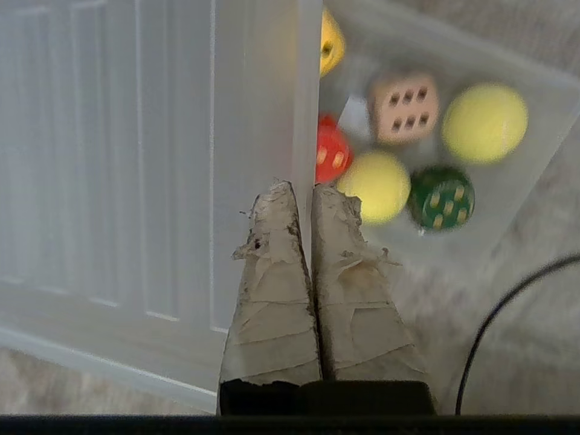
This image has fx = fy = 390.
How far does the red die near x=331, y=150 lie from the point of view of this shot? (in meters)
Maybe 0.344 meters.

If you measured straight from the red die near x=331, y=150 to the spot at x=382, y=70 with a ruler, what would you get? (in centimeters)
9.2 centimeters

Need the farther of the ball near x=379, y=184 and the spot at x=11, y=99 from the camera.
The ball near x=379, y=184 is the farther one.

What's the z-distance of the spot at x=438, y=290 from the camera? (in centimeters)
Looks like 46.0 centimeters.

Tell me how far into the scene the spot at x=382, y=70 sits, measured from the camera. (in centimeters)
That's 36.2 centimeters.

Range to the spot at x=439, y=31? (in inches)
Depth: 13.8 inches.

